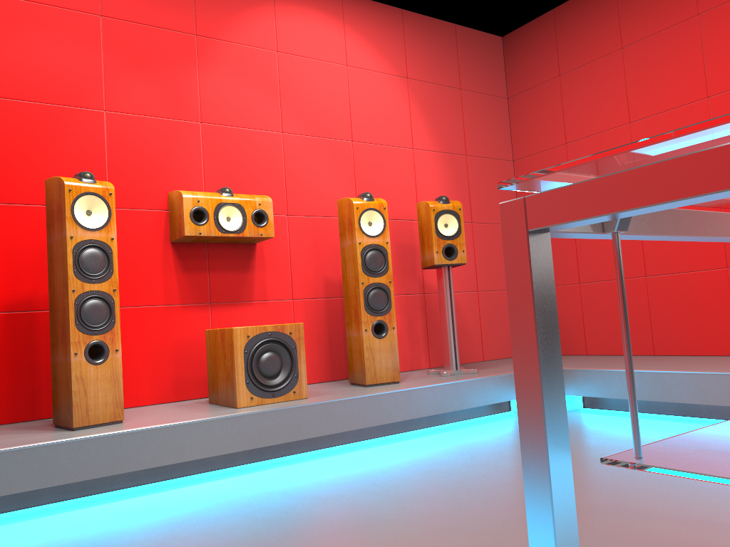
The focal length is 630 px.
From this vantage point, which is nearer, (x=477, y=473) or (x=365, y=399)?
(x=477, y=473)

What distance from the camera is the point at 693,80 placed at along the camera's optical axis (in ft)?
12.3

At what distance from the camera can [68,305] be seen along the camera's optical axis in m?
2.50

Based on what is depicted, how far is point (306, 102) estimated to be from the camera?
3888 millimetres

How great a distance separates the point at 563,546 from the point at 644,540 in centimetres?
138

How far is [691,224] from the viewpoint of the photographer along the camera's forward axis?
56cm

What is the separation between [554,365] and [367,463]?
92.2 inches

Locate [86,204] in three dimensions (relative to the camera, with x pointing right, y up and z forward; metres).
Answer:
(-1.14, 0.29, 2.60)

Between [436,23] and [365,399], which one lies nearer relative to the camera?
[365,399]

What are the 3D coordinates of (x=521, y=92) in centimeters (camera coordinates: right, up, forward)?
(120, 138, 483)

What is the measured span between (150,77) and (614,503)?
9.65 feet

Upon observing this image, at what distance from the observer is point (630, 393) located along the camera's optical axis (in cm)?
48

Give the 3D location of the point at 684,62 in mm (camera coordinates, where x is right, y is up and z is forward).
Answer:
(1912, 1267, 3790)

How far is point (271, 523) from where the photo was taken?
1.94 meters

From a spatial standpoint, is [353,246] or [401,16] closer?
[353,246]

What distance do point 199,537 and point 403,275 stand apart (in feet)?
8.38

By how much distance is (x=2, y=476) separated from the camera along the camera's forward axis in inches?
83.5

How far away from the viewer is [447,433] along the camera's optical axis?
3207 millimetres

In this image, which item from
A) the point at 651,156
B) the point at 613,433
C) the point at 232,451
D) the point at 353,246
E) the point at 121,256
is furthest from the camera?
the point at 353,246

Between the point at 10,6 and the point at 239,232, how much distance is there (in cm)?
151

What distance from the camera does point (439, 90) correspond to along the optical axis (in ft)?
14.9

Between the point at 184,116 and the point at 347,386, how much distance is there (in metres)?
1.72

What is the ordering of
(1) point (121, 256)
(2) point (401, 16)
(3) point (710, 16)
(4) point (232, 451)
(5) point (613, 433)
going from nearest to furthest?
(4) point (232, 451) → (5) point (613, 433) → (1) point (121, 256) → (3) point (710, 16) → (2) point (401, 16)
